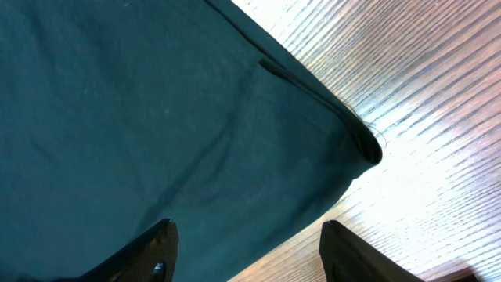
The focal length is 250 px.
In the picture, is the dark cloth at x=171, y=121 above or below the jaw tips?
above

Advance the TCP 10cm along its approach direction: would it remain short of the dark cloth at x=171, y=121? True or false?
true

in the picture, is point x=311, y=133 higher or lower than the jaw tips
higher

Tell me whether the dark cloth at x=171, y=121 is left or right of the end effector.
left

